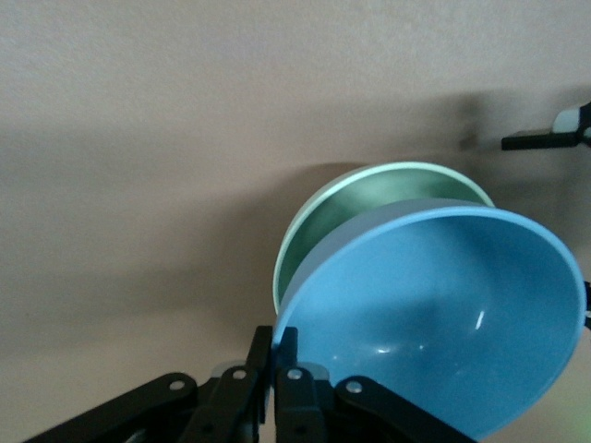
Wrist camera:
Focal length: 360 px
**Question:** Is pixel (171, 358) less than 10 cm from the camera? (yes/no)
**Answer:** No.

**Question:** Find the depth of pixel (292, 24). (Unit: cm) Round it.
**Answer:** 19 cm.

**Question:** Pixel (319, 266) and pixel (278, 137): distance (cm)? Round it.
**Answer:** 11 cm.

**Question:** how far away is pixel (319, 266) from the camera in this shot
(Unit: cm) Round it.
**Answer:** 13 cm.

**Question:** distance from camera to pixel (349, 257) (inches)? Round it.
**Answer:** 7 in.

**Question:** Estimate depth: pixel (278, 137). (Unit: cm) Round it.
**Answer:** 21 cm.

